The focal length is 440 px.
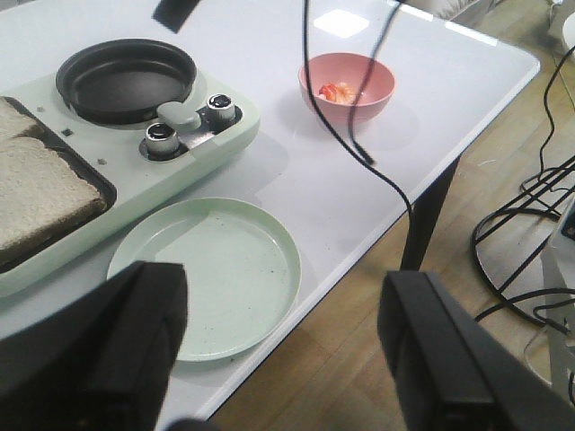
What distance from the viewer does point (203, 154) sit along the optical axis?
485 mm

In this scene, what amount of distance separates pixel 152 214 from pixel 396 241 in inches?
43.53

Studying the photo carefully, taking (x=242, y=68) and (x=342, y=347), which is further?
(x=342, y=347)

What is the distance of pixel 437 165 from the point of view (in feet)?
1.906

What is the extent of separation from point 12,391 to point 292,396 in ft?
3.808

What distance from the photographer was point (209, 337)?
1.315ft

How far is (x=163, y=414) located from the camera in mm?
359

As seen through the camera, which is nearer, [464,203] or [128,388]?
[128,388]

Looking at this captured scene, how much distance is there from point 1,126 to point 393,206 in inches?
17.49

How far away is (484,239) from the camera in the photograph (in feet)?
4.855

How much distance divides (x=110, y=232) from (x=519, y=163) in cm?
170.3

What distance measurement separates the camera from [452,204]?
1577mm

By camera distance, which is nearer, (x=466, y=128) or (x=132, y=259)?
(x=132, y=259)

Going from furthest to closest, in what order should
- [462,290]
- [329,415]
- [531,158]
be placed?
[531,158], [462,290], [329,415]

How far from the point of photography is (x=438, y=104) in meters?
0.672

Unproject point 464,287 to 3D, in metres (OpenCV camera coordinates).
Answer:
(0.541, 0.282, 1.356)

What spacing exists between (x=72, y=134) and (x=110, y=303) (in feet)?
1.517

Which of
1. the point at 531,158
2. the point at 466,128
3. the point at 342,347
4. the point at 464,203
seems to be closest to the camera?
the point at 466,128

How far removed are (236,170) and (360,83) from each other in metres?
0.245

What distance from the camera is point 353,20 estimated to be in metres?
0.845

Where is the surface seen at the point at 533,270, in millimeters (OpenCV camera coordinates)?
(767, 235, 1391)

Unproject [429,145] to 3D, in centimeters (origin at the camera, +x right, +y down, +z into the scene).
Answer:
(19.4, -6.8, 60.7)

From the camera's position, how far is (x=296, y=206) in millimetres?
519
